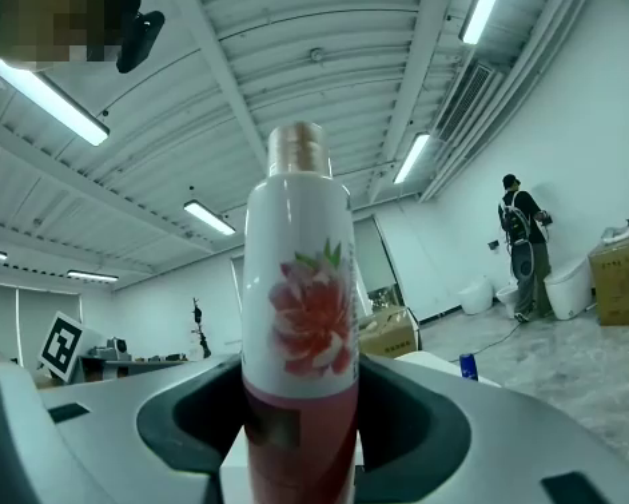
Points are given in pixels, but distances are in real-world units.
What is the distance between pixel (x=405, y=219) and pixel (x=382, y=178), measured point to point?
about 171 centimetres

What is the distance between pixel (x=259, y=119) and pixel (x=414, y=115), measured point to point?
about 200 centimetres

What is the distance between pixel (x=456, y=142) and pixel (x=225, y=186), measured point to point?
about 359 centimetres

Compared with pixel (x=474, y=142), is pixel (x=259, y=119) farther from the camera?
no

